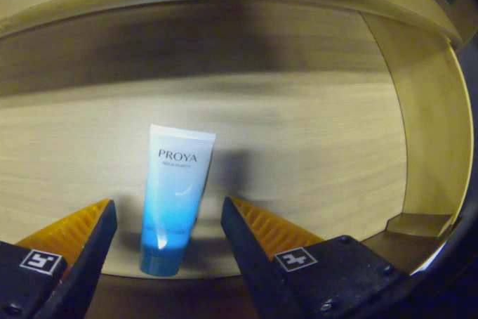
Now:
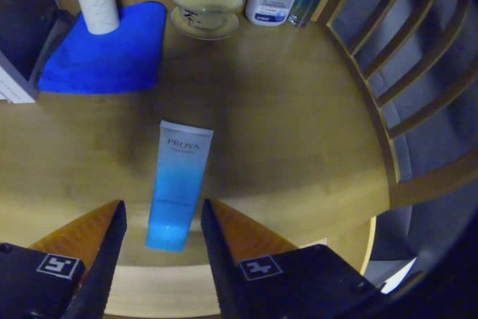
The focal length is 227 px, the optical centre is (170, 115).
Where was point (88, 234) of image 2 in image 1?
on the gripper
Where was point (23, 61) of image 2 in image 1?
out of view
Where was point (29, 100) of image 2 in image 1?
out of view
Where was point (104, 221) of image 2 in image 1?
on the gripper
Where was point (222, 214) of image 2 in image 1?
on the gripper
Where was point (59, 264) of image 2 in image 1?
on the gripper
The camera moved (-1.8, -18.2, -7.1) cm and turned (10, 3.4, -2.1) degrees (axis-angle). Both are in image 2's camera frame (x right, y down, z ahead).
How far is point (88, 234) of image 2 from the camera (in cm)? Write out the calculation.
Match in image 1: it moves with the camera, so can't triangulate
Estimated depth ≈ 9.5 cm
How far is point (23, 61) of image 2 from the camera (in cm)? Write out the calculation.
Match in image 1: out of view, so can't triangulate
Estimated depth ≈ 20.2 cm
